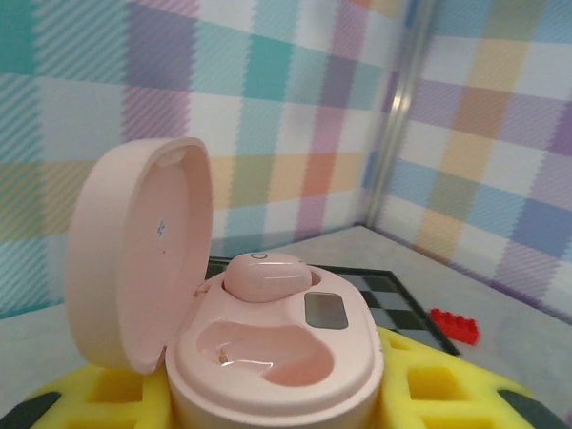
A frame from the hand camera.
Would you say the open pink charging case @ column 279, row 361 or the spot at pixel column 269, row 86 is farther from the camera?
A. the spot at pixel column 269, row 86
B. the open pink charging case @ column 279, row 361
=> A.
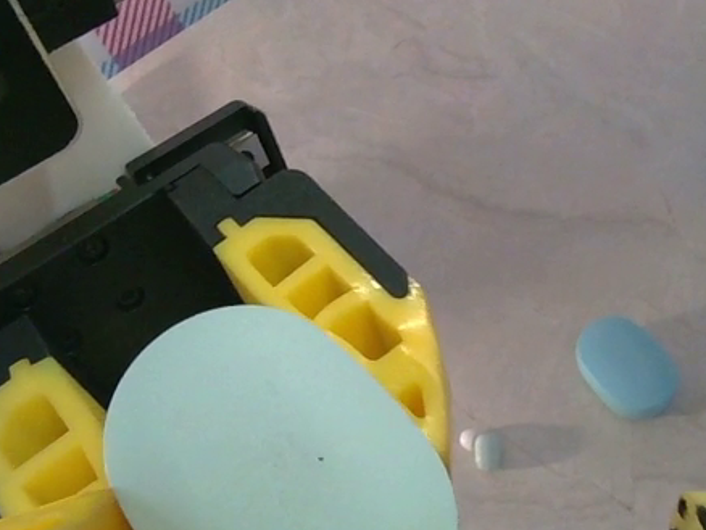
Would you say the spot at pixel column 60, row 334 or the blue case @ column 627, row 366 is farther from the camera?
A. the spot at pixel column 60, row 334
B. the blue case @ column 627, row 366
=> B.
